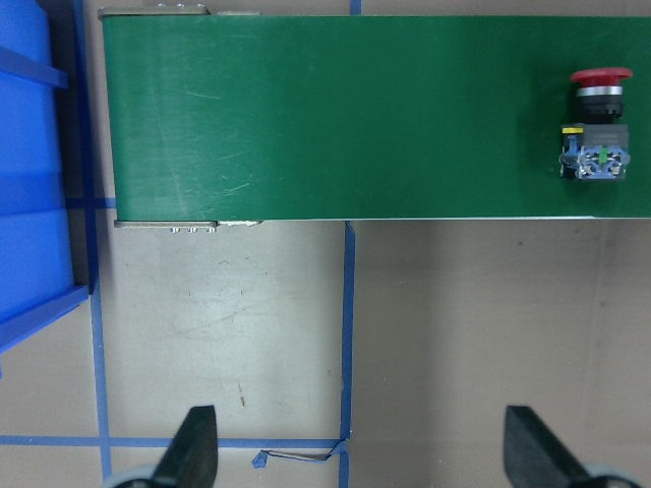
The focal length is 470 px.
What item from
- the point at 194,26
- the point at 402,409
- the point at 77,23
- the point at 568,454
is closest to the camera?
the point at 568,454

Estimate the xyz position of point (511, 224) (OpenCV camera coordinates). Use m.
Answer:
(0.170, -0.020, 0.439)

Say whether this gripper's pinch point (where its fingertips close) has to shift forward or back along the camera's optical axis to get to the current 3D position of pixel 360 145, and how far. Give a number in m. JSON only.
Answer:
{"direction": "forward", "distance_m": 0.201}

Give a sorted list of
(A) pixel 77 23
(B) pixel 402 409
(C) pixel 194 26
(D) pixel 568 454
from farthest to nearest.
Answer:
(B) pixel 402 409 > (A) pixel 77 23 > (C) pixel 194 26 > (D) pixel 568 454

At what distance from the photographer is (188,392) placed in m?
0.462

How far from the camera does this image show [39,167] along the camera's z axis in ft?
1.262

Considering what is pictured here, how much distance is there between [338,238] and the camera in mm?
440

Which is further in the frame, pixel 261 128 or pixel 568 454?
pixel 261 128

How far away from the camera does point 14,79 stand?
351 mm

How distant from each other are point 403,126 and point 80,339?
0.357m

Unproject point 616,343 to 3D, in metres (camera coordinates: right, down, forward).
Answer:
(0.283, 0.095, 0.461)

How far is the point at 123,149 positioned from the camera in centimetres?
35.8

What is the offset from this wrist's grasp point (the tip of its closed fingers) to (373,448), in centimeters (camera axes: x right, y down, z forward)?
(3.3, 14.7, 31.4)

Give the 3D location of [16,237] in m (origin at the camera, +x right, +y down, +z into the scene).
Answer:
(-0.235, -0.006, 0.354)

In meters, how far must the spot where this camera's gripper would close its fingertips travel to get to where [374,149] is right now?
0.241

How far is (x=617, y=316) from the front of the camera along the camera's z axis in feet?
1.496

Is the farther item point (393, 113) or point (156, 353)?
point (156, 353)

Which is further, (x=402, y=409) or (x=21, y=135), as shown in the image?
(x=402, y=409)

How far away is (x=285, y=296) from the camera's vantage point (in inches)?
17.64

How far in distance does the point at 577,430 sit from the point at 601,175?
0.275 meters

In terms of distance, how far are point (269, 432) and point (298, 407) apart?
4.0 cm

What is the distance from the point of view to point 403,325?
1.491 ft

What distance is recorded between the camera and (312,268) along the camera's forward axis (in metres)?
0.444

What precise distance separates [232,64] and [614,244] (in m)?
0.378

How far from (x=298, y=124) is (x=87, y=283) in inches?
9.99

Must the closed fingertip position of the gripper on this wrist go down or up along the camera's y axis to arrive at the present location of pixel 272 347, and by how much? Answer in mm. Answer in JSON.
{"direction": "down", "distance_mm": 41}

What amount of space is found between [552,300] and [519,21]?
253 mm
